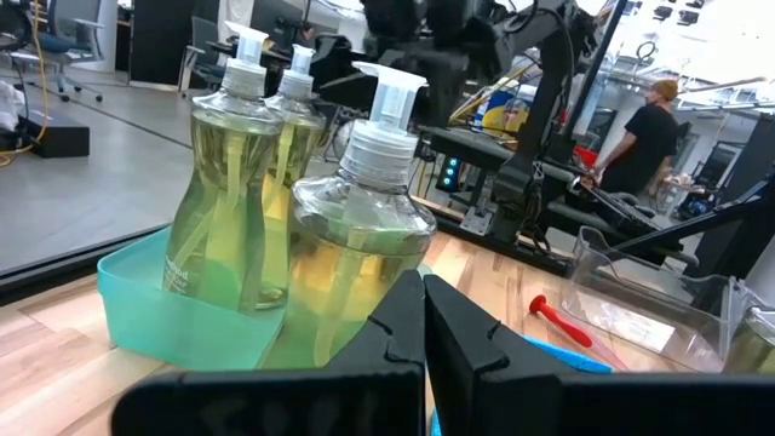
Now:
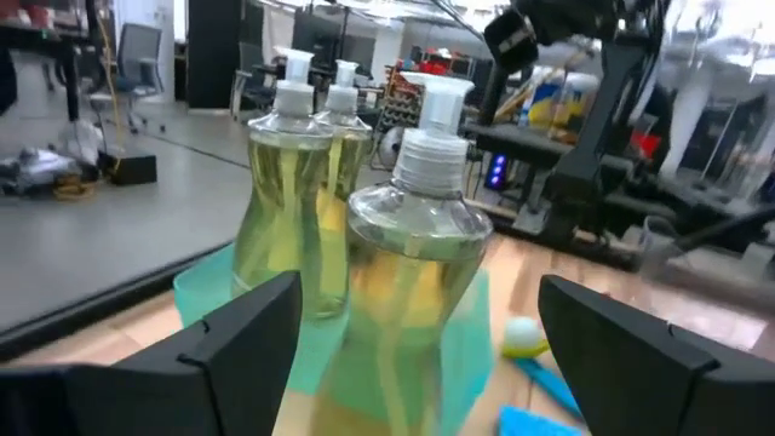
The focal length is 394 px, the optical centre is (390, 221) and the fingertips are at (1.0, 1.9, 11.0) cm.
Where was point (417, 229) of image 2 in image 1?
[361, 222]
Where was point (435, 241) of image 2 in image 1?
[378, 235]
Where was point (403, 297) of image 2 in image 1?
[343, 290]
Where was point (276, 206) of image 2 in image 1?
[219, 190]
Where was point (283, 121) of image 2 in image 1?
[232, 102]
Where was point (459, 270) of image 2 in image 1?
[400, 265]
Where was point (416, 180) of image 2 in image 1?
[363, 172]
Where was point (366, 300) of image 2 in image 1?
[304, 292]
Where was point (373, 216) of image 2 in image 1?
[317, 206]
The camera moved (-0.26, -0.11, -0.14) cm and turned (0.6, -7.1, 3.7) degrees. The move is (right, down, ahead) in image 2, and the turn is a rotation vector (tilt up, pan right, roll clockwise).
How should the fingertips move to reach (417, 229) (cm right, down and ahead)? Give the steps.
Same point in image 1: (361, 222)
Lens distortion: small
With the camera's turn undone = (361, 222) rotated by (-0.6, 7.1, -3.7) degrees = (410, 226)
Shift in x = 410 - 417 = -7 px, too small to triangulate
Depth ≈ 14.8 cm
Right of the camera = (x - centre x) * depth / focal length = (417 - 390) * 14.8 / 394 = 1.0 cm
Down from the camera = (y - centre y) * depth / focal length = (229 - 221) * 14.8 / 394 = 0.3 cm
From the fingertips = (right, down, depth) - fingertips = (1.0, 0.3, 14.8) - (1.0, 1.9, 11.0) = (0.0, -1.6, 3.8) cm
If I closed now, would that point be between the fingertips? no
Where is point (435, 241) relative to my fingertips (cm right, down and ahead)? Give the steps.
Same point in image 1: (378, 235)
Lens distortion: small
With the camera's turn undone = (378, 235) rotated by (-0.6, 7.1, -3.7) degrees = (428, 238)
Shift in x = 428 - 435 = -7 px, too small to triangulate
Depth ≈ 14.8 cm
Right of the camera = (x - centre x) * depth / focal length = (435 - 390) * 14.8 / 394 = 1.7 cm
Down from the camera = (y - centre y) * depth / focal length = (241 - 221) * 14.8 / 394 = 0.8 cm
From the fingertips = (right, down, depth) - fingertips = (1.7, 0.8, 14.8) - (1.0, 1.9, 11.0) = (0.7, -1.1, 3.8) cm
If I closed now, would that point be between the fingertips? no
